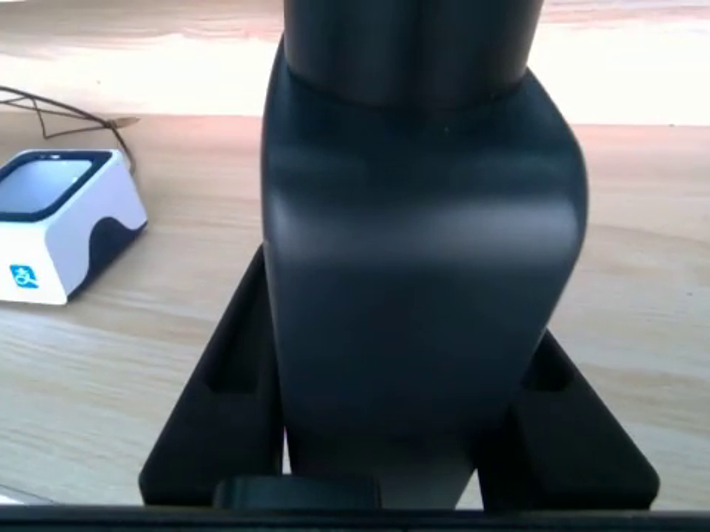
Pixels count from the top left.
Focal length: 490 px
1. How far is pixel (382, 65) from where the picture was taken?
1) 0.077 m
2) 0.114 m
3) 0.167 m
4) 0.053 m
4)
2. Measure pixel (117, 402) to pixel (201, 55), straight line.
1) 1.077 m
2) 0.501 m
2)
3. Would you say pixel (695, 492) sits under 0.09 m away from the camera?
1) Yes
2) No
2)
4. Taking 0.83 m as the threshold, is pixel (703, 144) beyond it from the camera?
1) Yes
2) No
2)
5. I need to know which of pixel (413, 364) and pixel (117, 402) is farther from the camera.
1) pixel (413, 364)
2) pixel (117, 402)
2)
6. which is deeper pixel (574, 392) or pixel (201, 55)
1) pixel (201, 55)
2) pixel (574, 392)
1)
